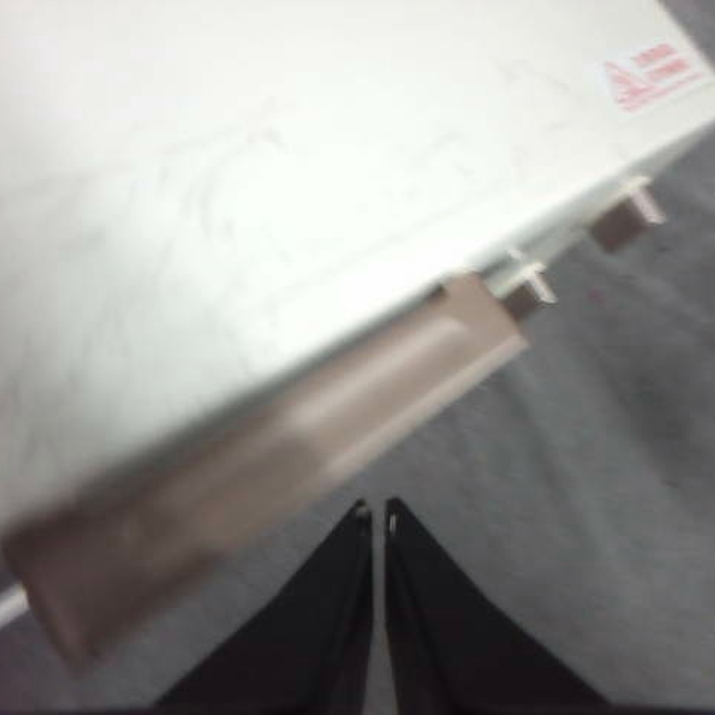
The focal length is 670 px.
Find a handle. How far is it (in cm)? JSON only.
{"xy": [97, 565], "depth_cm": 13.3}
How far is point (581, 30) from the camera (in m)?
0.235
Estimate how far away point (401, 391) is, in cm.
17.1
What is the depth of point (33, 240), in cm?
14.0
